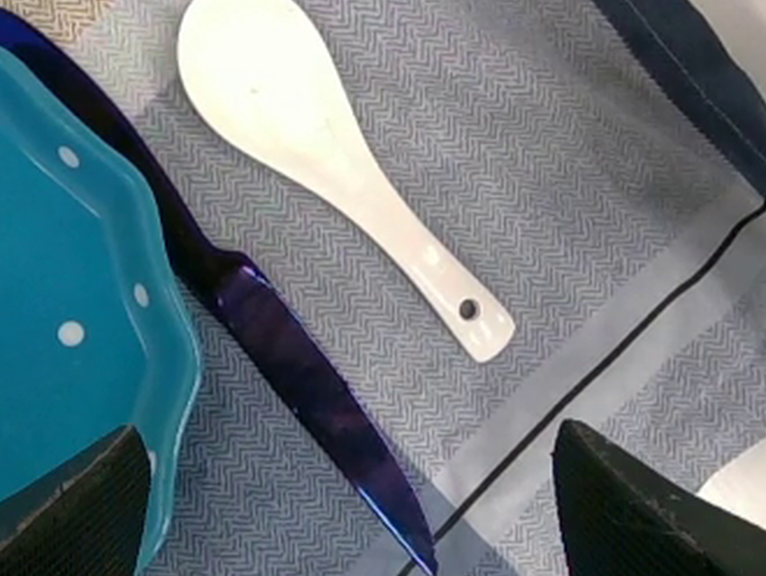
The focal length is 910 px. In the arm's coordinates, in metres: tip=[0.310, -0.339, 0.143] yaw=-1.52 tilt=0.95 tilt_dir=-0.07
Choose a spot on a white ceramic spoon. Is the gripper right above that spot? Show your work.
White ceramic spoon: pixel (261, 75)
Going straight down, the gripper lands at: (287, 421)
Gap right in the image ≈ -0.008 m
Gap up in the image ≈ 0.099 m
Image right, in the arm's axes = (cos(yaw), sin(yaw)) = (cos(-1.52), sin(-1.52)) = (0.051, -0.999)
Image up, in the arm's axes = (-sin(yaw), cos(yaw)) = (0.999, 0.051)
Move = gap right × image right + gap up × image up = -0.008 × (0.051, -0.999) + 0.099 × (0.999, 0.051) = (0.098, 0.013) m
Goal = tip + move = (0.310, -0.339) + (0.098, 0.013) = (0.408, -0.326) m
Length of the move = √(0.098² + 0.013²) = 0.099 m
Lined up (within 0.02 m)? 0.099 ≥ 0.02, so no
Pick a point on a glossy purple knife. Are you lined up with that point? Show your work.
Glossy purple knife: pixel (228, 284)
Going straight down, the gripper lands at: (287, 421)
Gap right in the image ≈ -0.017 m
Gap up in the image ≈ 0.039 m
Image right, in the arm's axes = (cos(yaw), sin(yaw)) = (cos(-1.52), sin(-1.52)) = (0.051, -0.999)
Image up, in the arm's axes = (-sin(yaw), cos(yaw)) = (0.999, 0.051)
Move = gap right × image right + gap up × image up = -0.017 × (0.051, -0.999) + 0.039 × (0.999, 0.051) = (0.038, 0.019) m
Goal = tip + move = (0.310, -0.339) + (0.038, 0.019) = (0.348, -0.320) m
Length of the move = √(0.038² + 0.019²) = 0.042 m
Lined up (within 0.02 m)? 0.042 ≥ 0.02, so no
